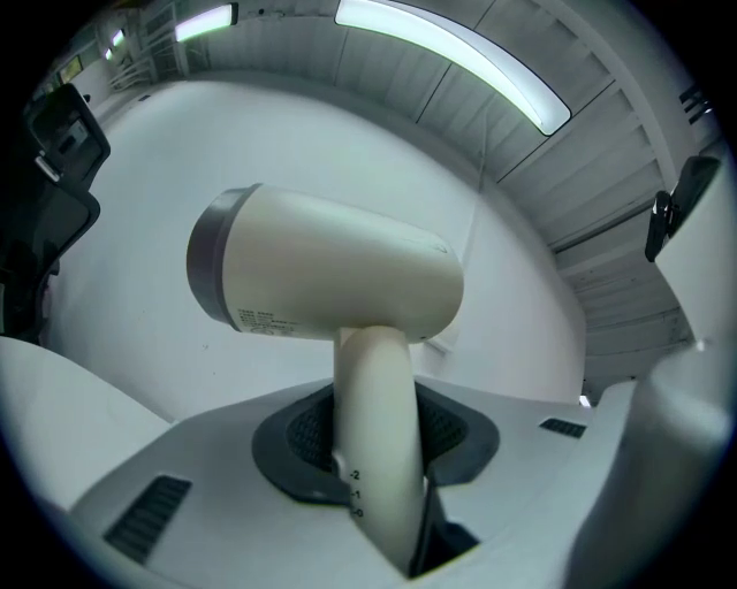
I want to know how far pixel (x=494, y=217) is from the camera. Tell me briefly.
About 0.770 metres.

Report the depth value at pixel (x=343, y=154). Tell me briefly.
0.578 metres, roughly.

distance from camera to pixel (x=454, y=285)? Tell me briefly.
0.094 metres.

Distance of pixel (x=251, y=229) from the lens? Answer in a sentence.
I'd say 0.064 metres.

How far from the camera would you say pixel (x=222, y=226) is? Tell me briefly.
Roughly 0.061 metres.

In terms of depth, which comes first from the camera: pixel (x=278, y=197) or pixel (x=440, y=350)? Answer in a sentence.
Pixel (x=278, y=197) is in front.

